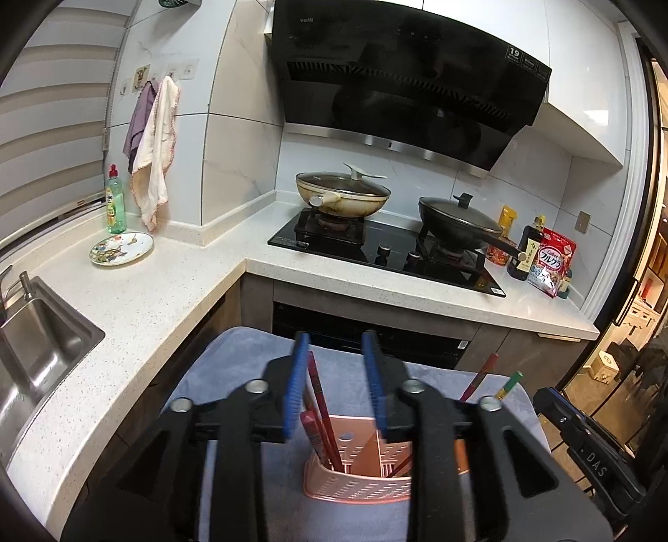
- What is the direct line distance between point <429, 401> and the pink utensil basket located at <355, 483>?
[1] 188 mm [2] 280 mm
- [1] 188 mm
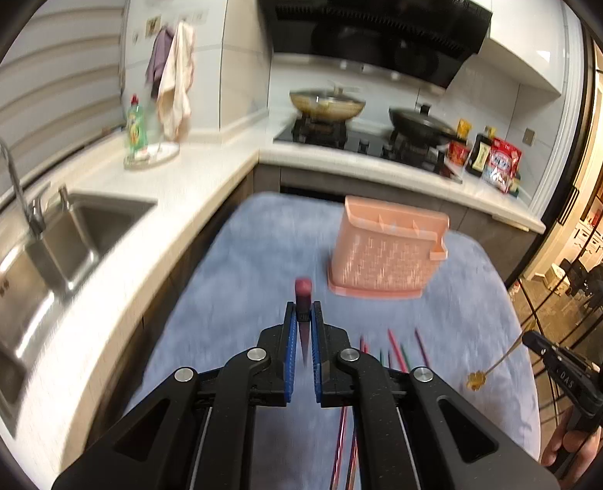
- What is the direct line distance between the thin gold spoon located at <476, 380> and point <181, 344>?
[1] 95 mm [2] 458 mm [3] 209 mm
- [2] 458 mm
